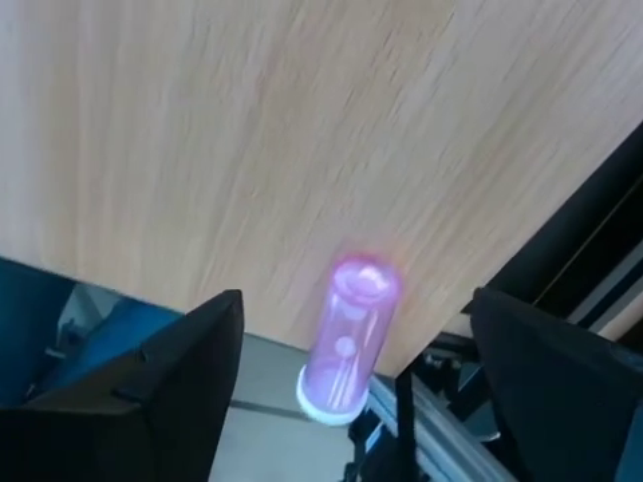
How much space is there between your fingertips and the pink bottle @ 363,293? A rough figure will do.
3 centimeters
